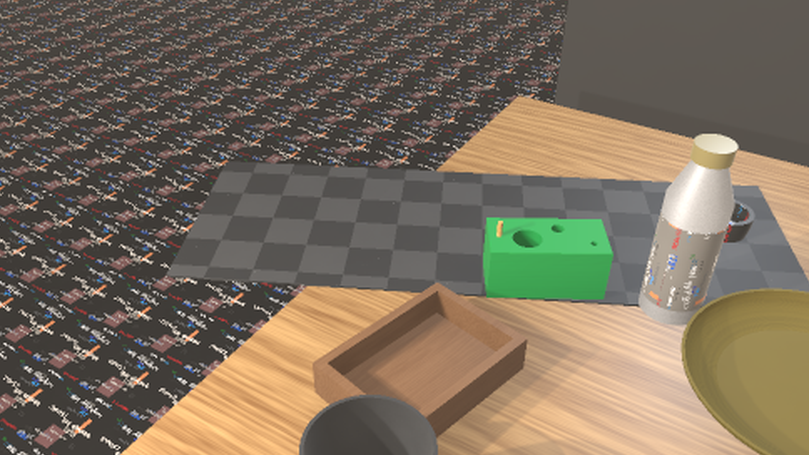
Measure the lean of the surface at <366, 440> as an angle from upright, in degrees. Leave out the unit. 12
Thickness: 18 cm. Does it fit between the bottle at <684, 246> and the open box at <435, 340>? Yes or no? no
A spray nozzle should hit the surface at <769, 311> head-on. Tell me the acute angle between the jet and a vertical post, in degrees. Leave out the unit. 28
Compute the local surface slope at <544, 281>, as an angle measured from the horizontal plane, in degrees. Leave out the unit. 90
